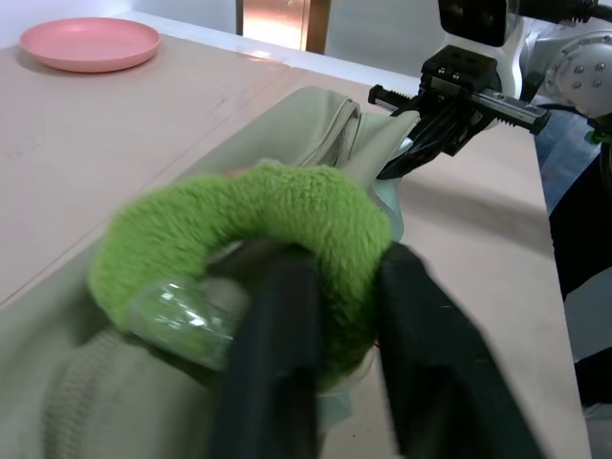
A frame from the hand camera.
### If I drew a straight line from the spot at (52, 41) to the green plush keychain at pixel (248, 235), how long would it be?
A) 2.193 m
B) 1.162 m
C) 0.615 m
C) 0.615 m

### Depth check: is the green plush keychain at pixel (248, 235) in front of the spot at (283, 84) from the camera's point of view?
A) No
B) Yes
B) Yes

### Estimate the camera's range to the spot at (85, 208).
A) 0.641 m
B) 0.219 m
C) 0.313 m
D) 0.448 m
C) 0.313 m

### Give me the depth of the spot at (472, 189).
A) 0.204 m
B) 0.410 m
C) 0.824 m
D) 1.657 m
B) 0.410 m

